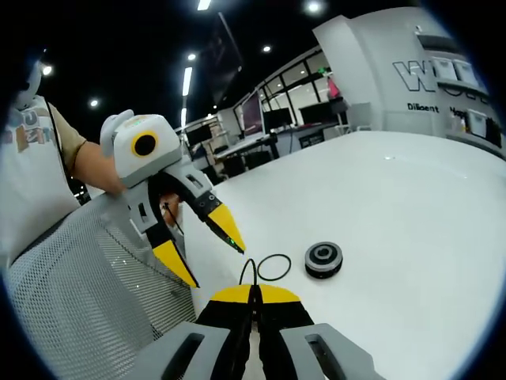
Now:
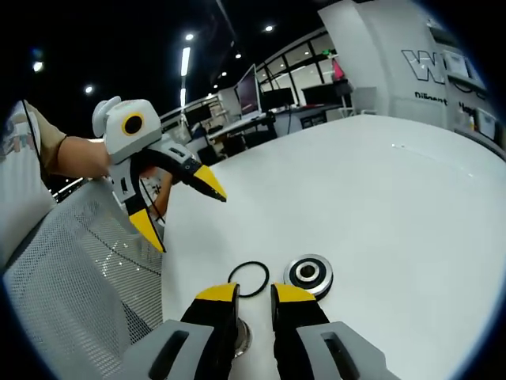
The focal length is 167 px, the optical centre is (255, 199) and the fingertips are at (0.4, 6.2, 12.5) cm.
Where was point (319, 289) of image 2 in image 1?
[331, 266]
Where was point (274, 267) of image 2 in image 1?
[294, 256]
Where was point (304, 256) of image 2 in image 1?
[320, 243]
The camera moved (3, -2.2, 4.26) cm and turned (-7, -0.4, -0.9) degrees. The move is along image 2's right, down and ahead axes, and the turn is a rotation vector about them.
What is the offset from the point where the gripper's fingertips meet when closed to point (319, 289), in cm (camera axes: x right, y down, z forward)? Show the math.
Same point in image 1: (331, 266)
Lens distortion: too large to triangulate
Estimated depth: about 10.9 cm
Right of the camera: about 5.0 cm
Down from the camera: about 6.9 cm
Offset = (right, down, depth) - fingertips = (5.0, 6.9, 10.9) - (0.4, 6.2, 12.5) = (4.6, 0.7, -1.6) cm
Between the fingers? maybe
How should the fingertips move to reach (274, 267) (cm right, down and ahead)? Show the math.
Same point in image 1: (294, 256)
Lens distortion: small
With the camera's turn undone = (294, 256) rotated by (7, 0.4, 0.9) degrees = (293, 235)
Disparity in y = 235 - 267 = -32 px
Pixels from centre = 235 - 199 = 36 px
Depth = (focal length * move down - pixels from centre * move ahead) / disparity = (167 * (-2.2) - 36 * 4.26) / (-32) = (-367.4 - 153.36) / (-32) = -520.76 / (-32) = 16.3 cm
Right of the camera: about 2.0 cm
Down from the camera: about 6.9 cm
Offset = (right, down, depth) - fingertips = (2.0, 6.9, 16.3) - (0.4, 6.2, 12.5) = (1.6, 0.7, 3.8) cm
Between the fingers? no
